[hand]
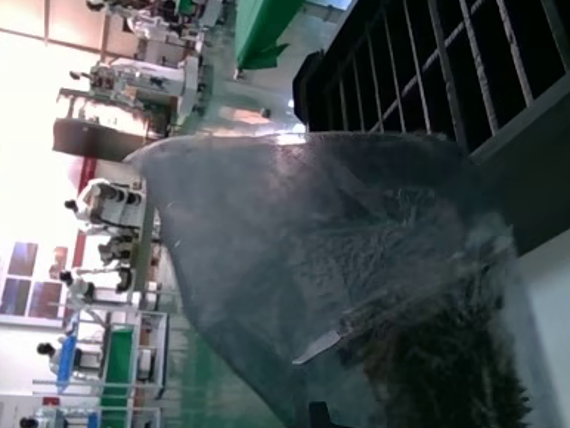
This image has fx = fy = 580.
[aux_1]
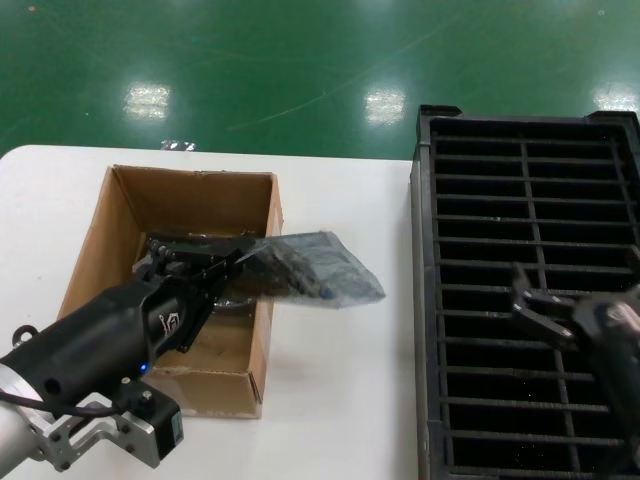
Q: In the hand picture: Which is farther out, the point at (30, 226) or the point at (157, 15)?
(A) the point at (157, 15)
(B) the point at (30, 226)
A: B
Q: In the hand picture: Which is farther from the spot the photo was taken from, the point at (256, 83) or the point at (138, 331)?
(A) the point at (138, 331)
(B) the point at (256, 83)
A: A
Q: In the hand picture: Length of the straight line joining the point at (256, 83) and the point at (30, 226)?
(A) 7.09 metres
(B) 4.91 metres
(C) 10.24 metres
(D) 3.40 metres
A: B
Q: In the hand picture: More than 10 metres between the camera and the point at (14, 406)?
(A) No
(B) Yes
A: A
